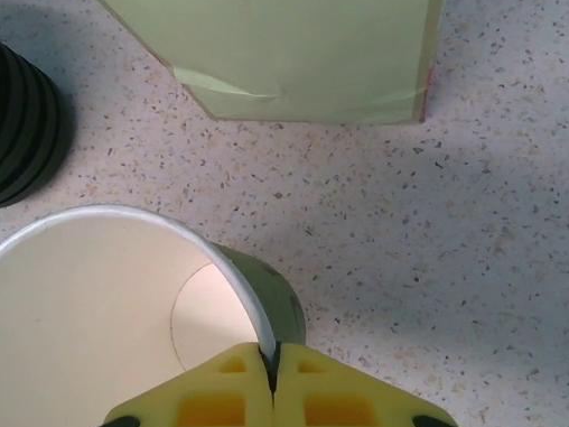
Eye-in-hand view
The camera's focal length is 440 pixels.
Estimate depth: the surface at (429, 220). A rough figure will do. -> 8 in
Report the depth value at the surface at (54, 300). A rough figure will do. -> 5 in
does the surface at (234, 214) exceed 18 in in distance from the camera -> nope
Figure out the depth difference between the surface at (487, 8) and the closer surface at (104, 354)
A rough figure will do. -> 3 in
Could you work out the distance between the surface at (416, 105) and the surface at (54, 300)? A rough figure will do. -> 6 in
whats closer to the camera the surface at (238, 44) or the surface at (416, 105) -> the surface at (238, 44)
